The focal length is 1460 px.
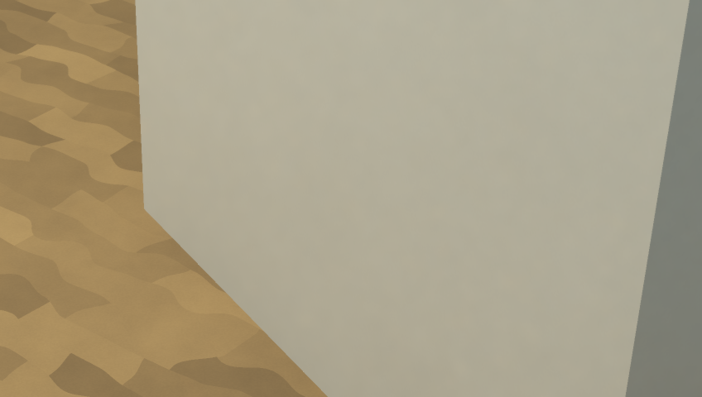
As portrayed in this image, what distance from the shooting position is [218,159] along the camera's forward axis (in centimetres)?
56.7

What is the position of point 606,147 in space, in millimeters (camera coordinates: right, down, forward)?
(64, -13, 364)

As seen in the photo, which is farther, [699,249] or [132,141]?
[132,141]

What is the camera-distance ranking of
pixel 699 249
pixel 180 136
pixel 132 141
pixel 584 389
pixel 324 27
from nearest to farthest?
pixel 699 249 < pixel 584 389 < pixel 324 27 < pixel 180 136 < pixel 132 141

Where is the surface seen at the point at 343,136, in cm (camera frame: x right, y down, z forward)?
(-0.3, -2.0, 47.8)

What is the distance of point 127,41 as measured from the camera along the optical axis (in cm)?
80.3

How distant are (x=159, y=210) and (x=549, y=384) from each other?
10.46 inches

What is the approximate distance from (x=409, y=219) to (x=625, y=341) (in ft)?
0.324

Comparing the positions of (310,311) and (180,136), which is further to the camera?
(180,136)

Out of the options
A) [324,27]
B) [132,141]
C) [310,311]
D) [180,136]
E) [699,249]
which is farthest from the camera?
[132,141]

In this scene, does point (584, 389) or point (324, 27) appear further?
point (324, 27)

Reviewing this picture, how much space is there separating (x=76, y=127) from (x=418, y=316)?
0.302 meters

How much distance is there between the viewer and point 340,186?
48.7 centimetres

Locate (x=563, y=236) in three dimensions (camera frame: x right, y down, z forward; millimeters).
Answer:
(57, 10, 389)

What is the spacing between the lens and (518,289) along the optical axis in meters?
0.413

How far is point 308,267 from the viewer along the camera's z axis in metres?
0.523

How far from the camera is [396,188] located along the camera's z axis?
1.499ft

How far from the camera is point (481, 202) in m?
0.418

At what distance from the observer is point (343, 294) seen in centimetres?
50.5

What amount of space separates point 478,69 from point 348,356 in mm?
147

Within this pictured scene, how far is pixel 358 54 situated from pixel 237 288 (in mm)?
157

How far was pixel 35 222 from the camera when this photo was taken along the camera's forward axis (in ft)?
2.080

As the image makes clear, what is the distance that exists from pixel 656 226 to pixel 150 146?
312mm
